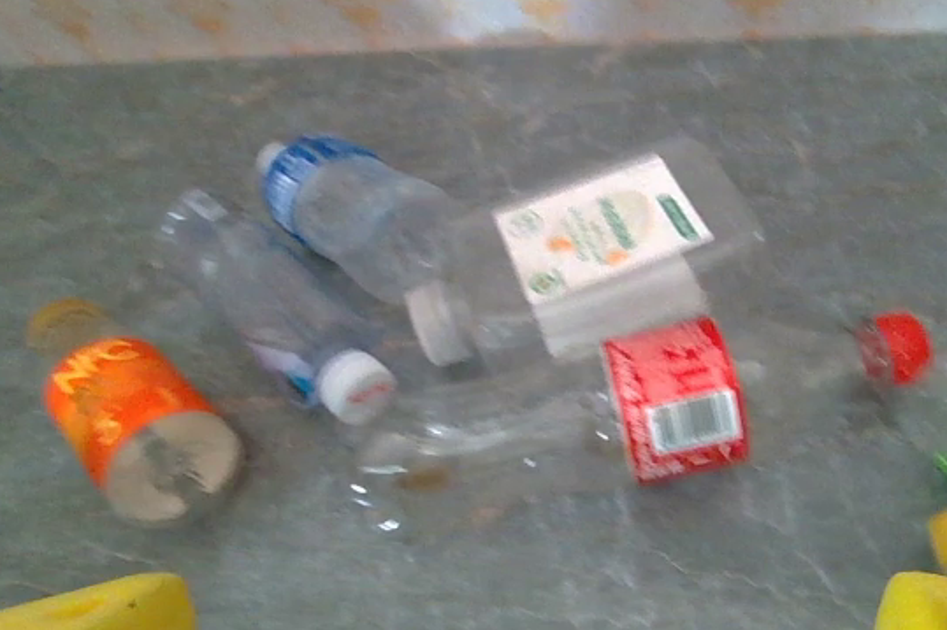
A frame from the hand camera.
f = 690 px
- For an arm entering from the left edge of the camera's view, which of the orange-label bottle at x=130, y=415 or the red-label bottle at x=666, y=402 is first in line?
- the orange-label bottle
- With pixel x growing to the right, is the orange-label bottle at x=130, y=415's x-coordinate smaller or larger than the gripper's in the camera image?
- smaller
- To keep clear of the red-label bottle at x=666, y=402, should the operator jog the gripper to the left or right, as seen in the camera image?
- left
